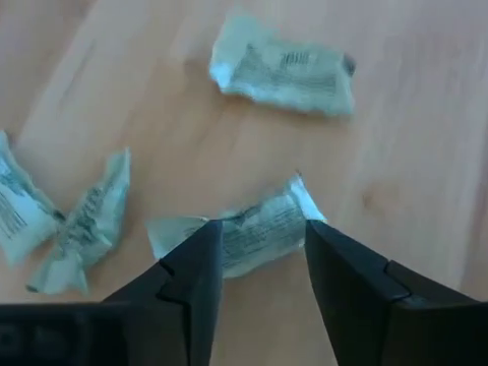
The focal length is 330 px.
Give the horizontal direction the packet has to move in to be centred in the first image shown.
right
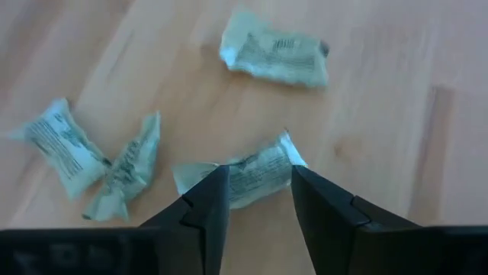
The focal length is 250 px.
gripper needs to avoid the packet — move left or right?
right
